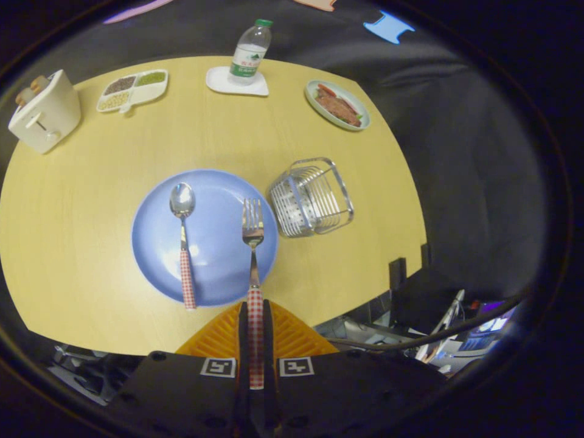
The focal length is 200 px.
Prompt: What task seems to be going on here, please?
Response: The gripper seems to be picking up or placing a fork with a checkered handle.

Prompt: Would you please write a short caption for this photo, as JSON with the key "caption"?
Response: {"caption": "A gripper over a table set with a plate, cutlery, a wire basket, food and a toaster"}

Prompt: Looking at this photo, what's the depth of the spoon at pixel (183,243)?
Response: 0.247 m

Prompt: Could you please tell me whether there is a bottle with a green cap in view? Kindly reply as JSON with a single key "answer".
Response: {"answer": "yes"}

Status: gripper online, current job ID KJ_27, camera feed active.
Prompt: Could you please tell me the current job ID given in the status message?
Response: The current job ID is KJ_27.

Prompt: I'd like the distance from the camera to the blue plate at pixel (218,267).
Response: 0.265 m

